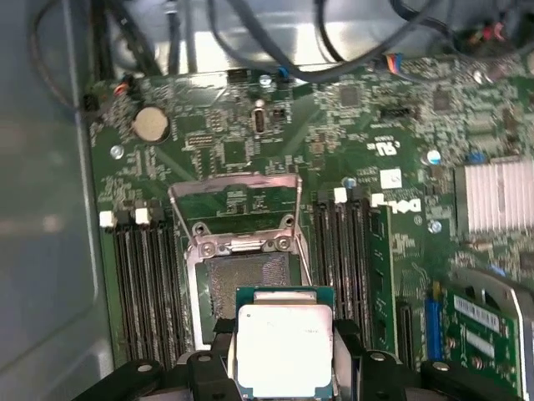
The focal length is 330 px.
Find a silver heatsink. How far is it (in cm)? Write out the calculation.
Position in the image: (496, 191)
Endpoints: (494, 163), (498, 230)
Span in the image = sqrt((498 - 494)**2 + (230 - 163)**2) = 67 px
Real span ~ 4.1 cm
Distance = focal length * real span / span in the image = 330 * 4.1 / 67 = 20.2 cm
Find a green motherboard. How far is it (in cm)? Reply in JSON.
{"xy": [405, 145], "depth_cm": 21.0}
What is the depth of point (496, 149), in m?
0.21
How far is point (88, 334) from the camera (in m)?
0.19
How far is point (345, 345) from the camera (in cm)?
12.2
